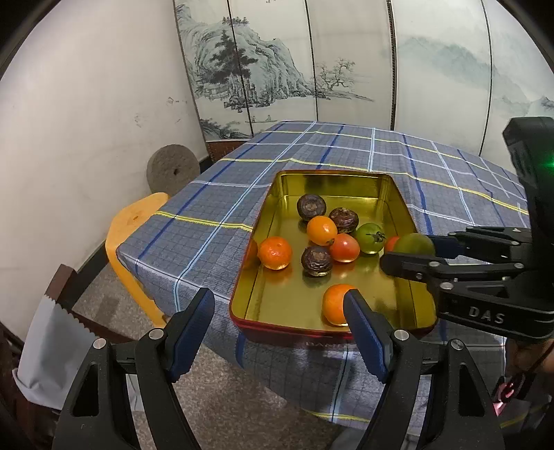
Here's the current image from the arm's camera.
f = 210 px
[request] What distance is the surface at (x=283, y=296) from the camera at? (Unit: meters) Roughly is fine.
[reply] 0.22
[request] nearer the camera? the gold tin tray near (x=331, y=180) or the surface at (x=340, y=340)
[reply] surface at (x=340, y=340)
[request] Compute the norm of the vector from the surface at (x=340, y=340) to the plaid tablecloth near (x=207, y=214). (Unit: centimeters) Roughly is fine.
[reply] 28
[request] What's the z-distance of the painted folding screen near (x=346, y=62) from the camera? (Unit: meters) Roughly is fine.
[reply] 0.76
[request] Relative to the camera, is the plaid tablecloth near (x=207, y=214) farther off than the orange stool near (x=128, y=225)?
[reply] No
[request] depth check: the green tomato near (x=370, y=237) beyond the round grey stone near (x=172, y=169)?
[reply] No
